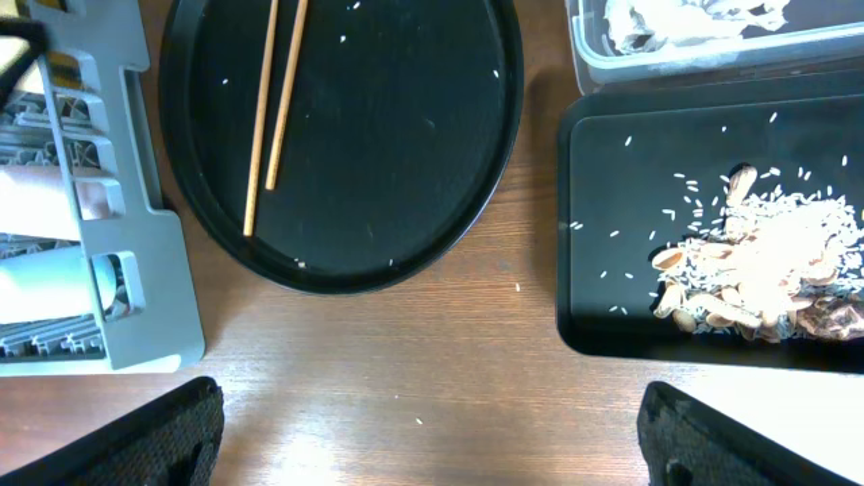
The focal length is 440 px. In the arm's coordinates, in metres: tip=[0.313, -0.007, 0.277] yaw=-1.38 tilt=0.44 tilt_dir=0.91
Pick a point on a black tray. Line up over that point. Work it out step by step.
Black tray: at (407, 100)
Where the gripper would land: (532, 251)
Gap right in the picture: about -0.110 m
Gap up in the picture: about 0.128 m
Picture right, in the arm's axes = (cos(yaw), sin(yaw)) = (cos(-1.38), sin(-1.38)) = (0.190, -0.982)
Picture up, in the arm's axes = (-sin(yaw), cos(yaw)) = (0.982, 0.190)
Move = gap right * picture right + gap up * picture up = -0.110 * (0.190, -0.982) + 0.128 * (0.982, 0.190) = (0.105, 0.132) m
Target = tip + move = (0.313, -0.007) + (0.105, 0.132) = (0.418, 0.125) m
Distance to move = sqrt(0.105^2 + 0.132^2) = 0.169 m
Lined up before moving (within 0.02 m)? 0.169 >= 0.02, so no
